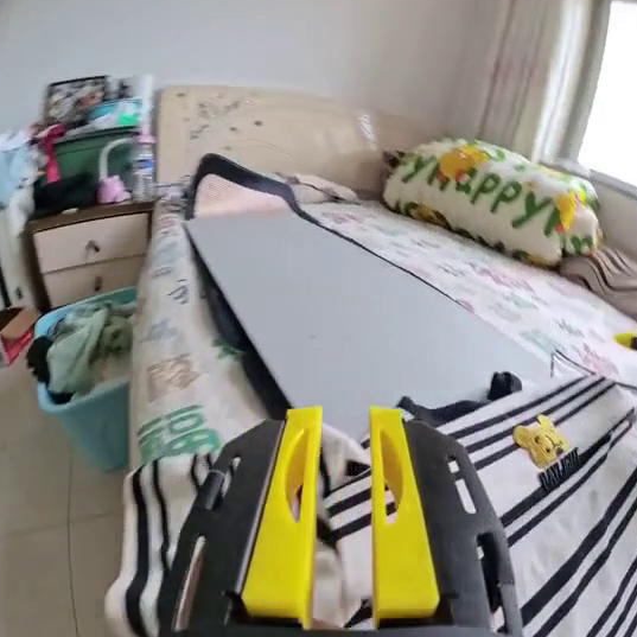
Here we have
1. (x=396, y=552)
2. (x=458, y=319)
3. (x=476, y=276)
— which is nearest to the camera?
(x=396, y=552)

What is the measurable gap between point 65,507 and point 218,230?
90.3 cm

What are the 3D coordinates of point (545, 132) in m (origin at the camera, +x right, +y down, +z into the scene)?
(1.286, -1.212, 1.597)

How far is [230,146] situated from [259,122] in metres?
0.216

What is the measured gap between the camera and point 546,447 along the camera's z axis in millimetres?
286

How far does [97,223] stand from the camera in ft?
4.167

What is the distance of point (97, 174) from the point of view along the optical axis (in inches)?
51.32

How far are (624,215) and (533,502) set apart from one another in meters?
1.861

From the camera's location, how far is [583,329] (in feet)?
2.400

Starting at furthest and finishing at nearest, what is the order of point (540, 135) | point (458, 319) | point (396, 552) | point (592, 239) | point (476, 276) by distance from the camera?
point (540, 135), point (592, 239), point (476, 276), point (458, 319), point (396, 552)

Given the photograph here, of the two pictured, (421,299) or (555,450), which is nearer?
(555,450)

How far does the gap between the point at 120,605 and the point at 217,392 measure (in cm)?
25.3

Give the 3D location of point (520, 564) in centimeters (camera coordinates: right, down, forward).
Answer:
(15.8, 18.3, 17.8)

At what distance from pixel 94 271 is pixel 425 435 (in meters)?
1.645

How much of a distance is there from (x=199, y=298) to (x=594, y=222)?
159.5 centimetres

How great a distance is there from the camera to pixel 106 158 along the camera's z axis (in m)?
1.306

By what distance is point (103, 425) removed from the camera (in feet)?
2.203

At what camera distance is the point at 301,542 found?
0.208 feet

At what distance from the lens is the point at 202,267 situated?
0.750 metres

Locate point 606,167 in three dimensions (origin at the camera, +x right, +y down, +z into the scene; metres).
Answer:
(1.651, -1.036, 1.464)

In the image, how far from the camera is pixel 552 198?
46.40 inches

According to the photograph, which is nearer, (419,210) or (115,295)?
(115,295)

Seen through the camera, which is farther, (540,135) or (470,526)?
(540,135)
